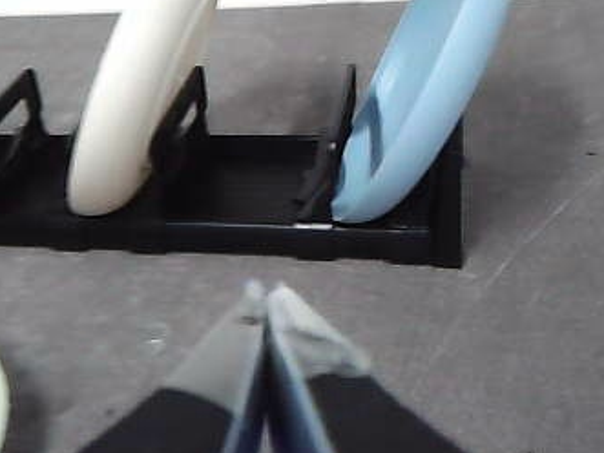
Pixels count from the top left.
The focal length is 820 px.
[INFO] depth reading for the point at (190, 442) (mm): 86
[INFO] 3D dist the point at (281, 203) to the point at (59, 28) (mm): 414
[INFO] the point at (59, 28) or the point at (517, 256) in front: point at (517, 256)
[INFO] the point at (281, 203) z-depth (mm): 524
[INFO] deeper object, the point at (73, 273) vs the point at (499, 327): point at (73, 273)
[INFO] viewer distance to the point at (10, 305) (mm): 478
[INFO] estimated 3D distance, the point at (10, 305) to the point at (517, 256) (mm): 292
